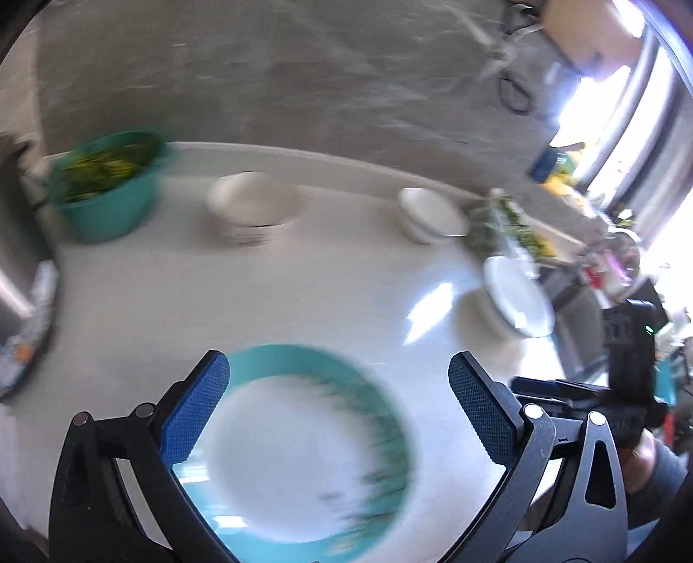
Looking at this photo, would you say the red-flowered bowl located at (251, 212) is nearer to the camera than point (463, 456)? No.
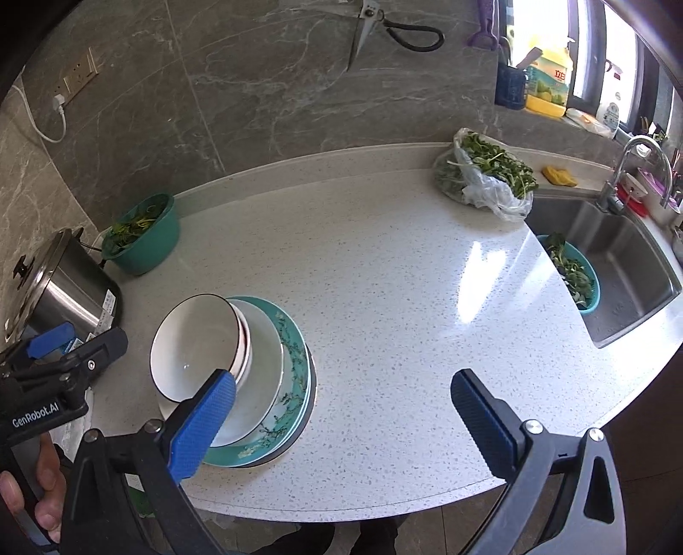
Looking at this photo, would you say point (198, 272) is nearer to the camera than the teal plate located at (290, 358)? No.
